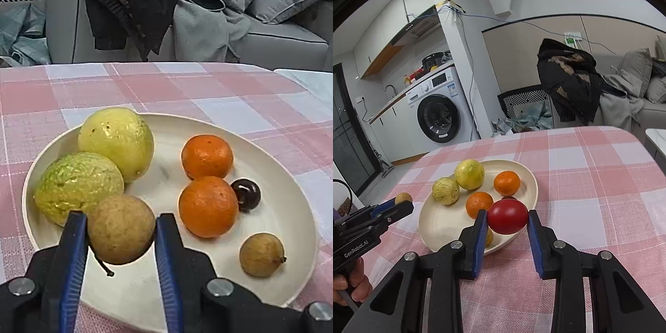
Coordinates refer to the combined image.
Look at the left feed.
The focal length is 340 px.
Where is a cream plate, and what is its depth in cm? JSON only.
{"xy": [298, 192], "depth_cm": 22.6}
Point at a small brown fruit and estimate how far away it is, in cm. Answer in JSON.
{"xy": [262, 255], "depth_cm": 17.9}
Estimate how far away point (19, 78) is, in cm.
39.5
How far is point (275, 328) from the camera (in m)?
0.065
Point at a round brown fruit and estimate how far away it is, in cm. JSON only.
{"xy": [120, 237], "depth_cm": 11.1}
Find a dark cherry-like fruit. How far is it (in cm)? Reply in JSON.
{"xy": [246, 194], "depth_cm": 23.1}
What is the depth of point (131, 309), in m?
0.165
